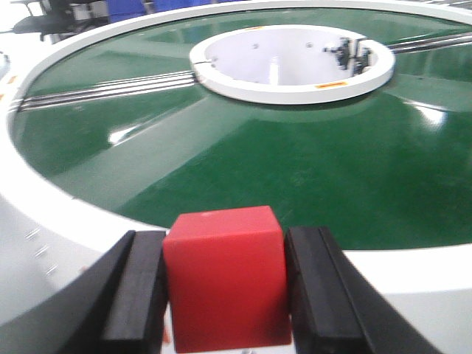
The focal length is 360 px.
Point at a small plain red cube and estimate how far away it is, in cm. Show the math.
Pixel: (225, 258)
Edge pixels: (168, 284), (285, 274)
Span in the image = sqrt((285 - 168)^2 + (284 - 274)^2) = 117 px
Actual span: about 3.5 cm
Distance = focal length * actual span / span in the image = 360 * 3.5 / 117 = 10.8 cm
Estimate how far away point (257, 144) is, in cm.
74.4
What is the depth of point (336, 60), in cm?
126.7
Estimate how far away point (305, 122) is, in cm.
81.3
